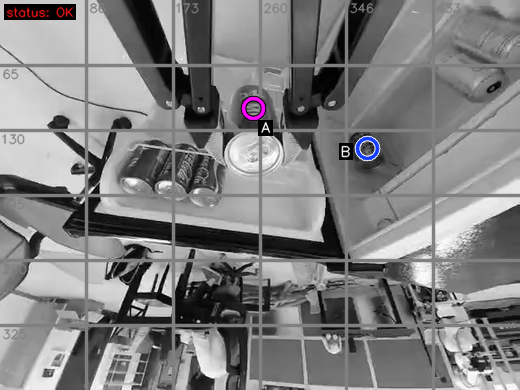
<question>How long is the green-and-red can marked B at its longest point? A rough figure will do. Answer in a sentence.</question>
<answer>It comes to about 5 inches.</answer>
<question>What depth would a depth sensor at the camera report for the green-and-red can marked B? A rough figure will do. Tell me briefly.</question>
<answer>21 inches or so.</answer>
